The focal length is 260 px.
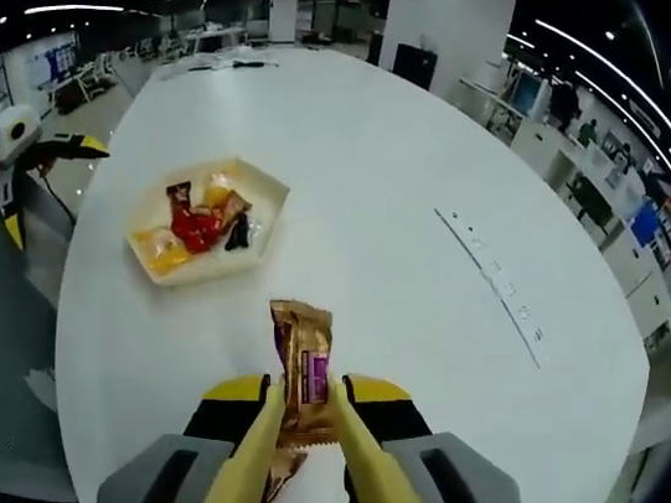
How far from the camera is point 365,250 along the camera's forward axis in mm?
326

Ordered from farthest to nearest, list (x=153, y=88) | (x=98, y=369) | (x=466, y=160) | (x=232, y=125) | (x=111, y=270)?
(x=153, y=88)
(x=466, y=160)
(x=232, y=125)
(x=111, y=270)
(x=98, y=369)

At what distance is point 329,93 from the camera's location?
70.6cm

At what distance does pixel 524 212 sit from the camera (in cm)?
47.9

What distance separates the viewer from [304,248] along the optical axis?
0.31m

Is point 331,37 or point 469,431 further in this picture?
point 331,37

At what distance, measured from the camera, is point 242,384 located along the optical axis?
0.09 metres

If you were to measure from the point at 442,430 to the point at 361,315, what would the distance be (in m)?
0.15

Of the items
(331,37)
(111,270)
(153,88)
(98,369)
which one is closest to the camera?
(98,369)

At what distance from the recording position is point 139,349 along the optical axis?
0.647 ft

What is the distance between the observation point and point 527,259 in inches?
14.98

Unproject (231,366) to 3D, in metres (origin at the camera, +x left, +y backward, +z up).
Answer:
(0.095, -0.213, -0.107)

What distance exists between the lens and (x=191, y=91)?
0.66m

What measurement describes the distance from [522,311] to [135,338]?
1.624 feet

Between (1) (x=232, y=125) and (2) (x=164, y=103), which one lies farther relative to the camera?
(2) (x=164, y=103)

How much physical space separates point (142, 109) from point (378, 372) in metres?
0.91

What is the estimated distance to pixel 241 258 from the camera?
0.28 metres

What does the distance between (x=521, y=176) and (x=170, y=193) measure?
84.9cm

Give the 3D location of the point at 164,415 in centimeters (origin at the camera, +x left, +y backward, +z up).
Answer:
(15.2, -16.6, -15.0)

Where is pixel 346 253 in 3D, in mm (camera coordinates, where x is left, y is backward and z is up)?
(-14, -319, -2)

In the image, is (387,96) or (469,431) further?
(387,96)

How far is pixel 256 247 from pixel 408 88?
1.04 metres

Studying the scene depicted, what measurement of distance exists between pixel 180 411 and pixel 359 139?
54.7 centimetres
